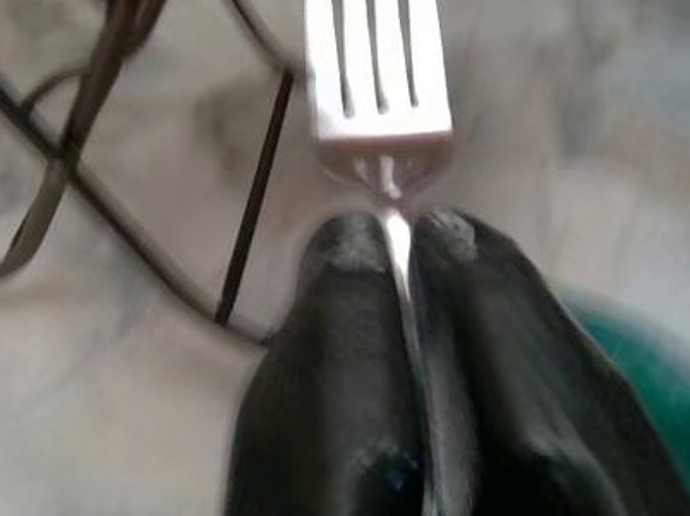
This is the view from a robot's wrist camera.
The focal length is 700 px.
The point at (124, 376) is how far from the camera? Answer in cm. It's about 85.2 cm away.
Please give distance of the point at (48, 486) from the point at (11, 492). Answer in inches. Approximately 1.6 in.
